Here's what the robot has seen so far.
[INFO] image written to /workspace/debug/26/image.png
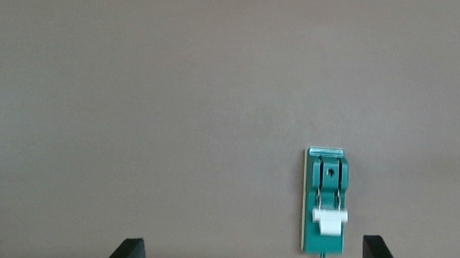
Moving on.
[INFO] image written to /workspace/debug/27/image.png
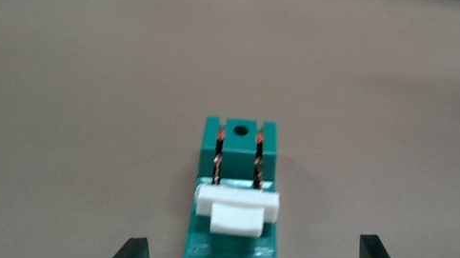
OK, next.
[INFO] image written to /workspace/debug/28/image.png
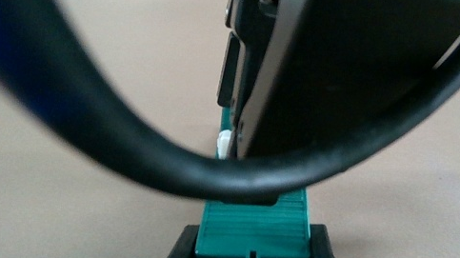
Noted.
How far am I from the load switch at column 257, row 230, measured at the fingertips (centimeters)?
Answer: 3.0
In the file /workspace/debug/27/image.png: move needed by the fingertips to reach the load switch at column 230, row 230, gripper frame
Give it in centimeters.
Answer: 1.0 left; 1.0 up; 0.7 back
